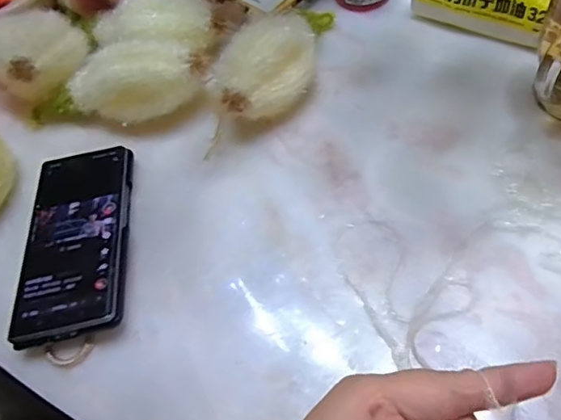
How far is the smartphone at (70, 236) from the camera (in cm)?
41.3
